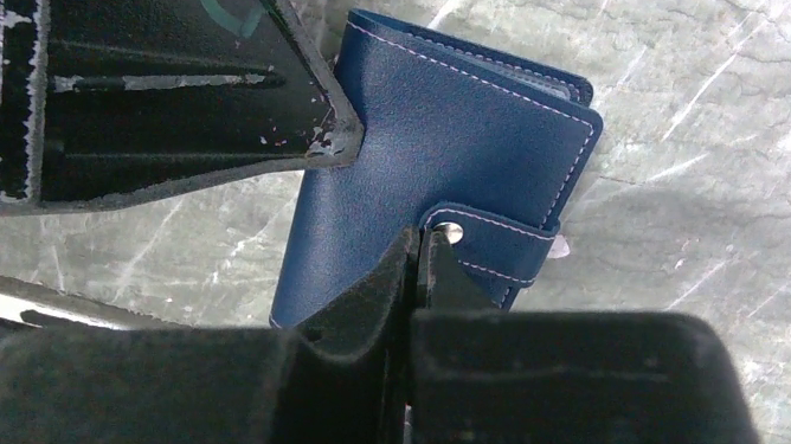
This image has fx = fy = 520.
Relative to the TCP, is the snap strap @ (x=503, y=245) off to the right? Yes.
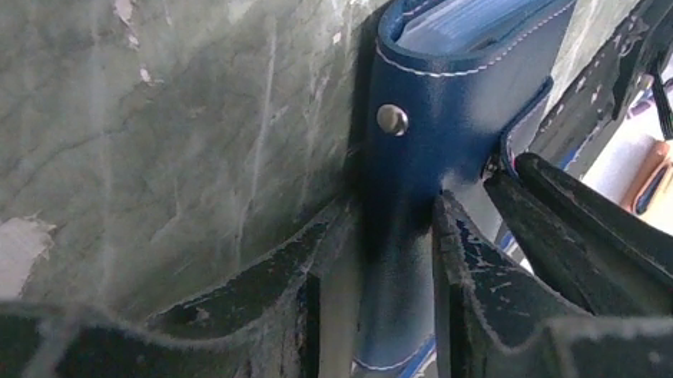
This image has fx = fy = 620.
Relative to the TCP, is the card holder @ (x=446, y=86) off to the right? Yes.
